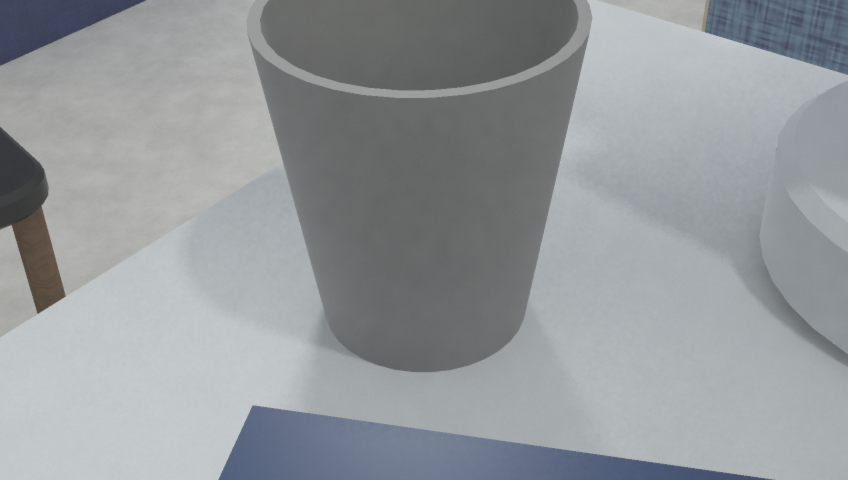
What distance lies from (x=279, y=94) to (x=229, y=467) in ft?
0.271

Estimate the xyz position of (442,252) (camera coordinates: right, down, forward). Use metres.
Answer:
(0.004, 0.003, 0.254)

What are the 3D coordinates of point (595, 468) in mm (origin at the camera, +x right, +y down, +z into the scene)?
(30, 39, 196)

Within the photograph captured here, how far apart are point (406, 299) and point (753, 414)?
3.43 inches

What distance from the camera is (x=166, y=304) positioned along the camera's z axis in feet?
1.005

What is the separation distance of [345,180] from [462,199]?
0.025 m

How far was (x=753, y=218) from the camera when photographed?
0.333 metres

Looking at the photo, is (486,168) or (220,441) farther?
(220,441)

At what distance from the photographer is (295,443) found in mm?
202

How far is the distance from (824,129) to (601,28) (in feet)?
0.469

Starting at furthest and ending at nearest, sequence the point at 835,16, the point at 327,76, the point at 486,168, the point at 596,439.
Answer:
1. the point at 835,16
2. the point at 327,76
3. the point at 596,439
4. the point at 486,168

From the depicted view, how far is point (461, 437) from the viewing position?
0.664ft

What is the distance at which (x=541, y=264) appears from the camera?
317mm

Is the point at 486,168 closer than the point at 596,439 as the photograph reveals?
Yes

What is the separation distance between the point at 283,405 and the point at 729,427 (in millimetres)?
106

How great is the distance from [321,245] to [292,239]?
63 mm

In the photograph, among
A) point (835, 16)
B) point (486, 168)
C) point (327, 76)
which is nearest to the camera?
point (486, 168)

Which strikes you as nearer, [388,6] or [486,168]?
[486,168]

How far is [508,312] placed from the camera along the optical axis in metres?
0.281

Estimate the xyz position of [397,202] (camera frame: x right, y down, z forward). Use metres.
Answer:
(-0.006, -0.008, 0.243)

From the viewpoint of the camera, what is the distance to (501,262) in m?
0.264

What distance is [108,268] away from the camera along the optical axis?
1.607 meters

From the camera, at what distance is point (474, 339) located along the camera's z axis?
279 mm
